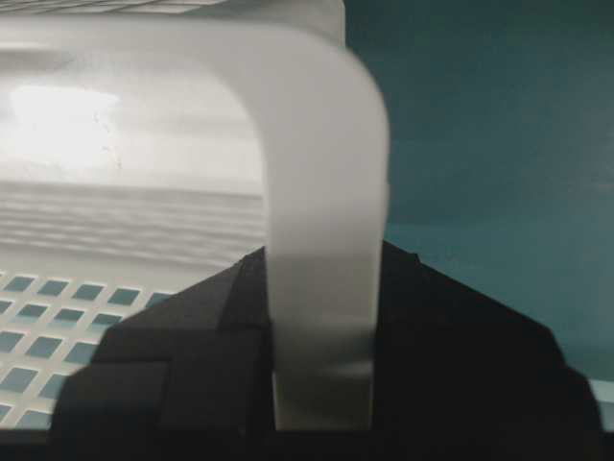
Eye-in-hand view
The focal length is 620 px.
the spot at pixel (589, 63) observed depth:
0.207 m
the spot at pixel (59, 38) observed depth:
0.089 m
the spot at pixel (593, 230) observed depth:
0.236 m
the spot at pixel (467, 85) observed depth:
0.219 m
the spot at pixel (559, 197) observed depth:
0.232 m
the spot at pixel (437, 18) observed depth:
0.210 m
